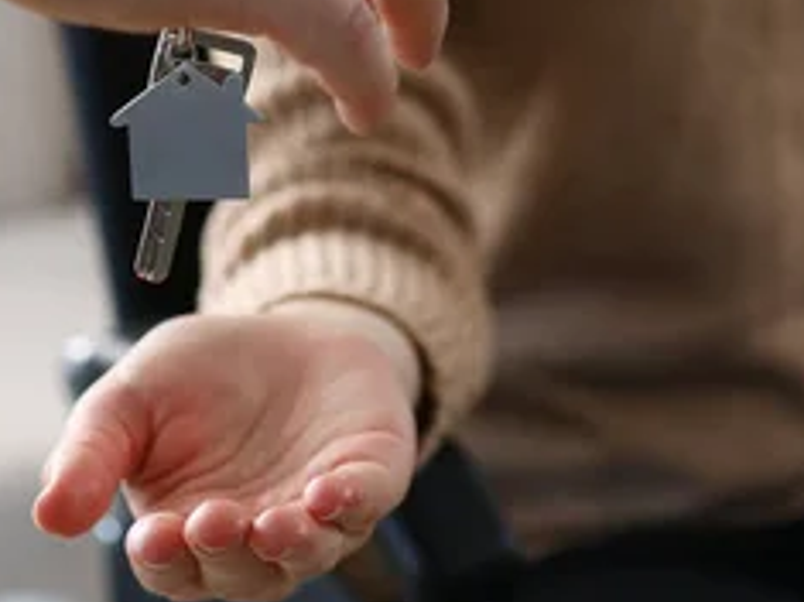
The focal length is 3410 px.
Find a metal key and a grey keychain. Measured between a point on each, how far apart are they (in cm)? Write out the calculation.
Metal key: pixel (176, 206), depth: about 91.4 cm
Grey keychain: pixel (186, 138), depth: about 86.2 cm
Gap in the image plane: about 1.7 cm
Depth gap = 91.4 - 86.2 = 5.2 cm
Straight-line distance = sqrt(gap in the image plane^2 + depth gap^2) = sqrt(1.7^2 + 5.2^2) = 5.5 cm
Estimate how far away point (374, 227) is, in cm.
126.0
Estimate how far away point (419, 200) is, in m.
1.28
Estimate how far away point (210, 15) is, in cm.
85.0
